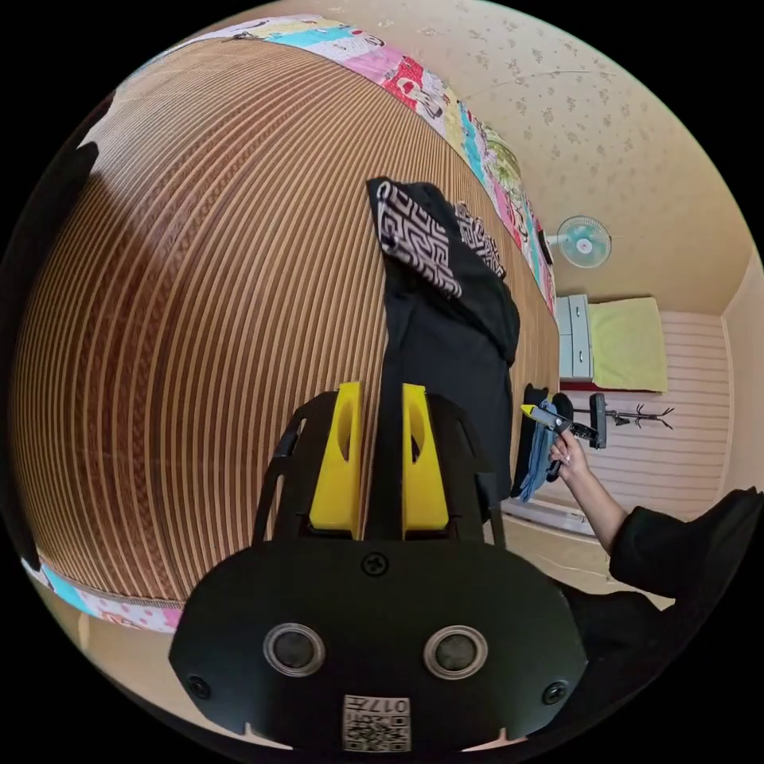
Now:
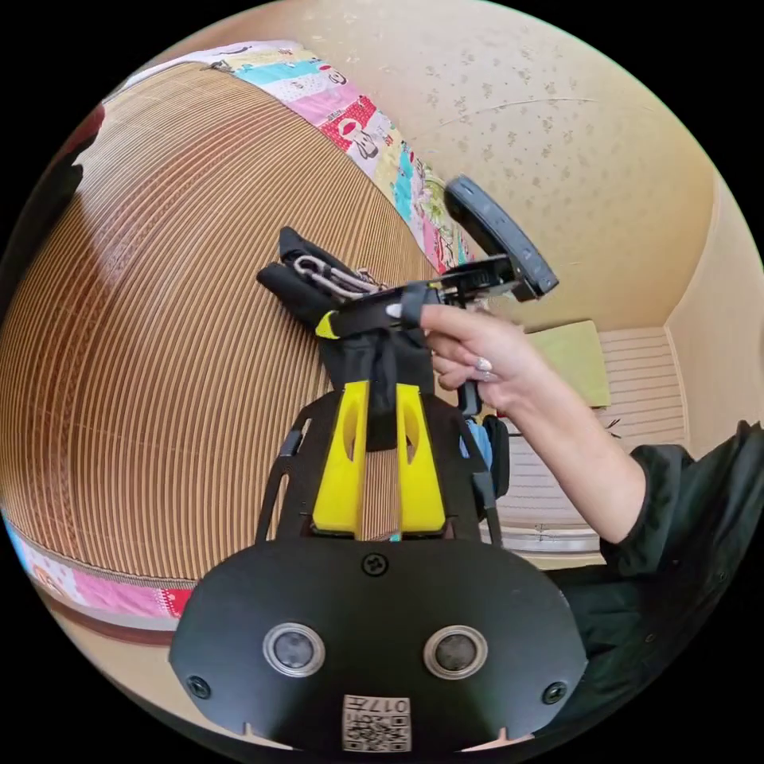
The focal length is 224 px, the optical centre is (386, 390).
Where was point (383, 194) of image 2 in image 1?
[459, 155]
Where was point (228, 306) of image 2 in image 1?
[340, 288]
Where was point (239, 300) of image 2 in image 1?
[351, 280]
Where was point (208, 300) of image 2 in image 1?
[315, 281]
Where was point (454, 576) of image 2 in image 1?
on the gripper
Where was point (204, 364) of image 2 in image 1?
[321, 363]
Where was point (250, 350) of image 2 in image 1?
[370, 341]
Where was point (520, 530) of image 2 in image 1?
[564, 509]
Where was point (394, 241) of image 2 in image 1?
[478, 207]
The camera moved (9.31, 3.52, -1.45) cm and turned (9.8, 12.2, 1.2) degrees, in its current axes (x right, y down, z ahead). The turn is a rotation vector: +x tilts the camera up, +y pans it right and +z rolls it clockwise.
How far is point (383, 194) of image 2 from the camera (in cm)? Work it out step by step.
Same point in image 1: (459, 155)
Lens distortion: too large to triangulate
Depth by eye ≈ 50.3 cm
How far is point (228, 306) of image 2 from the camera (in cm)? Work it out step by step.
Same point in image 1: (340, 288)
Lens distortion: too large to triangulate
Depth by eye ≈ 20.5 cm
